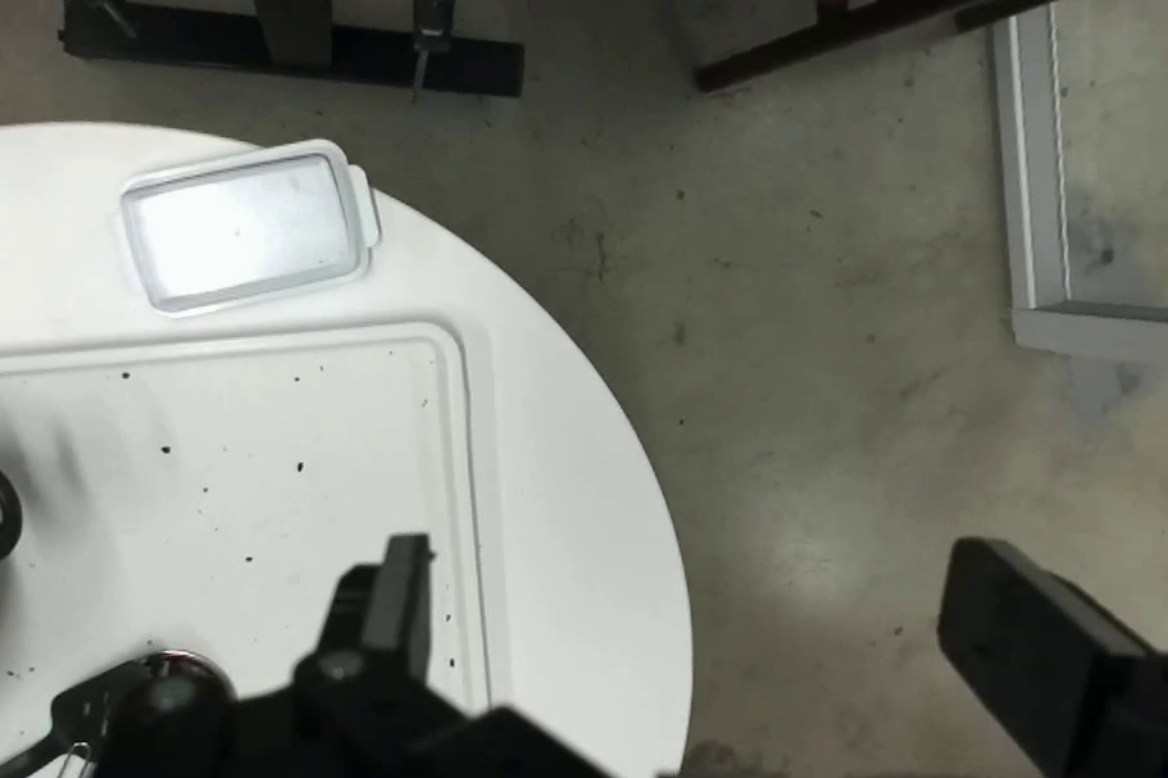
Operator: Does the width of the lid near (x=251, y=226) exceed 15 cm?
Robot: no
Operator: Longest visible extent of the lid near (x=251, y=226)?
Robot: 16.7 cm
